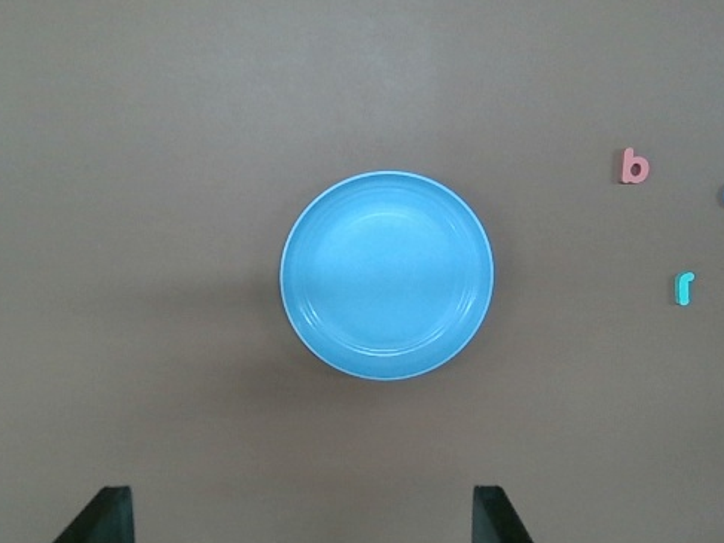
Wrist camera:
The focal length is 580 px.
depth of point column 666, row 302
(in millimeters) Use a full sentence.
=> Measured from the camera, point column 666, row 302 is 582 mm away.
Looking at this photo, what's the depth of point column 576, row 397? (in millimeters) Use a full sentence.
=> The z-distance from the camera to point column 576, row 397 is 595 mm.
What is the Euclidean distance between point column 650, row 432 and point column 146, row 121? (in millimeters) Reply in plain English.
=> Straight-line distance, point column 650, row 432 to point column 146, row 121: 590 mm.
